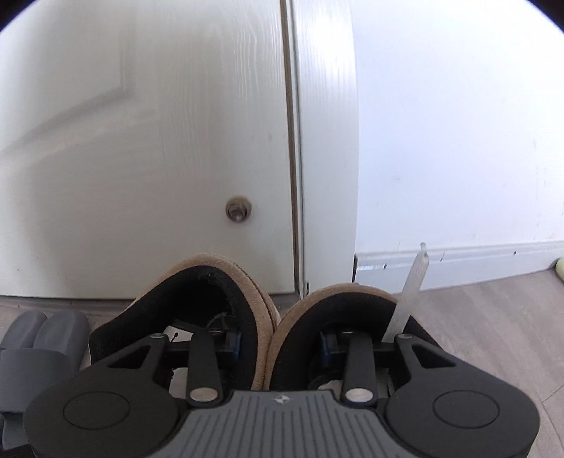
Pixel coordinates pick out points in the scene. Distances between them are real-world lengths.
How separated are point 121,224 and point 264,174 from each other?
20.1 centimetres

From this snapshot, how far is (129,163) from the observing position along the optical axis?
0.264 meters

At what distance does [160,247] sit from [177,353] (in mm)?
276

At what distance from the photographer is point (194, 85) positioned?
0.229m

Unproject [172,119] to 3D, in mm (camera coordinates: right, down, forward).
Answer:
(-123, -150, 245)

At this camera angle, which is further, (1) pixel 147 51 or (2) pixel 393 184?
(2) pixel 393 184

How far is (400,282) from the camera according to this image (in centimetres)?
35.9

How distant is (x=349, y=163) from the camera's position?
28.0cm

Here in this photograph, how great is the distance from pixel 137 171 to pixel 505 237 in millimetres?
576

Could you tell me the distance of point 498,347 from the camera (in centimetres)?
24.8

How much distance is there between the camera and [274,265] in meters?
0.341

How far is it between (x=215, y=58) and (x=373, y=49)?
176mm

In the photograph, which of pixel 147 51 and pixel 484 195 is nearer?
pixel 147 51

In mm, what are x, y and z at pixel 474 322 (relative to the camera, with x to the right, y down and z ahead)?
(276, 96, 298)

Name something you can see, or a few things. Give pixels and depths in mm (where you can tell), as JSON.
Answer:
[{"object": "grey slides", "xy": [38, 338]}, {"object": "tan sneakers", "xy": [219, 282]}, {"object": "small metal door stop", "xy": [239, 209], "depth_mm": 302}]

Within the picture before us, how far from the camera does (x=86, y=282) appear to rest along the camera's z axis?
34.1 cm

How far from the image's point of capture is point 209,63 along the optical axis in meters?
0.217

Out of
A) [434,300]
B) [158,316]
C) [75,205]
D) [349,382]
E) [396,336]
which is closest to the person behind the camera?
[349,382]
